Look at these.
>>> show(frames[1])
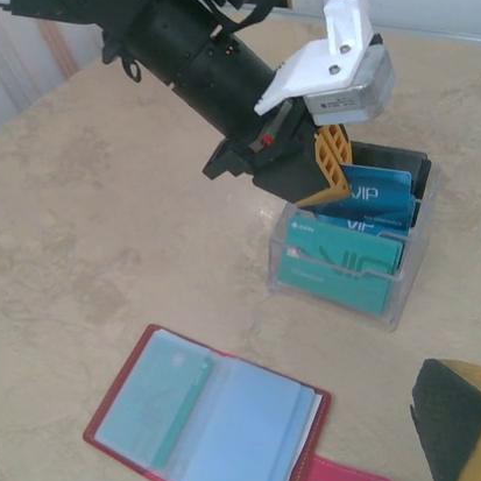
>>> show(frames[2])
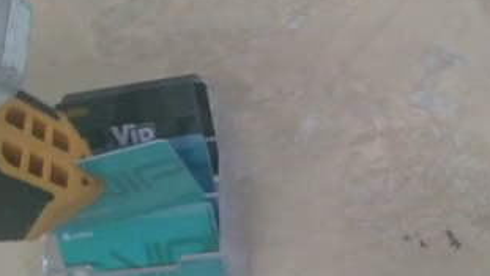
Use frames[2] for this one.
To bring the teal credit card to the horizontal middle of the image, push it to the right.
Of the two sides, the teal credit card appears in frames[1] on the right.
